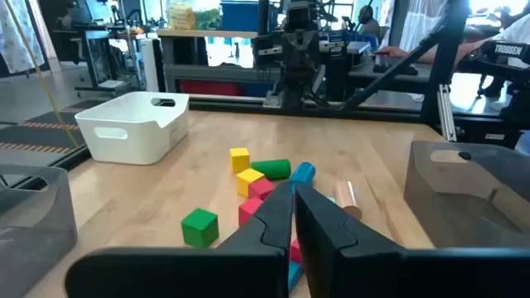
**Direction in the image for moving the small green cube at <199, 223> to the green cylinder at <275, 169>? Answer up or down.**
up

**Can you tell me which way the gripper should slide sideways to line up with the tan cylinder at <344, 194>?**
right

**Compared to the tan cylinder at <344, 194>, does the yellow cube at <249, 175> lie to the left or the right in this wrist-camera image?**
left

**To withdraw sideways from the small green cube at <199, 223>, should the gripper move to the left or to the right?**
right

